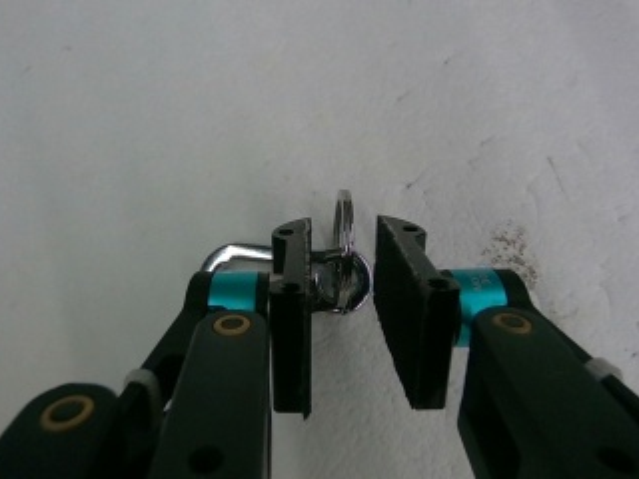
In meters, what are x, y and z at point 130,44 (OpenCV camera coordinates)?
(-0.061, -0.063, 0.138)

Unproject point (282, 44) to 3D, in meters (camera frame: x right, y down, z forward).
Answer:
(-0.012, -0.062, 0.138)

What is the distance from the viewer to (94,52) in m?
0.14

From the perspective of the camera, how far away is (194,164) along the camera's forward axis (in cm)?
13.2

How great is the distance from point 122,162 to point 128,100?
21 mm

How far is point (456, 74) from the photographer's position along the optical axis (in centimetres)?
13.7

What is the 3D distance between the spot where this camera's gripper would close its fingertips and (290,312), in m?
0.04

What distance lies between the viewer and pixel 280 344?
0.07 meters

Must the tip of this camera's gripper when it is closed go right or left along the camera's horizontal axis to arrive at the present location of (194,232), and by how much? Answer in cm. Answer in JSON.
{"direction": "left", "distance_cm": 4.1}

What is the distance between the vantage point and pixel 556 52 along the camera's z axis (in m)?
0.14

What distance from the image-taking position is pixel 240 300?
7.9 cm

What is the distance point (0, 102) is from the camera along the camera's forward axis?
13.4cm

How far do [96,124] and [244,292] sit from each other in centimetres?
9.0

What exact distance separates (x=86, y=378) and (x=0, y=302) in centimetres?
3.5

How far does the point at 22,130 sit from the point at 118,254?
2.06 inches

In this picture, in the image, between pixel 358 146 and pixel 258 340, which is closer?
pixel 258 340

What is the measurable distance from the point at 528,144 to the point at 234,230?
9.3 centimetres

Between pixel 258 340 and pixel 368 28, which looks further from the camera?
pixel 368 28

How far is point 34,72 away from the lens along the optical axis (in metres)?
0.14

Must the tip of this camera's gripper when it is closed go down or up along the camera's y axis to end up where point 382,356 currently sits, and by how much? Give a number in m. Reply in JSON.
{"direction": "down", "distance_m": 0.027}

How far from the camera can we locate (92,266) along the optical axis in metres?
0.13

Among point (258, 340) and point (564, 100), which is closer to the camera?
point (258, 340)

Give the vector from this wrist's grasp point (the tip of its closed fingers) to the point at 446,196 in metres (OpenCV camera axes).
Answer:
(0.034, -0.019, 0.019)

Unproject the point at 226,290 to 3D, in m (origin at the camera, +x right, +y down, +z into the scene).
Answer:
(-0.017, 0.010, 0.081)
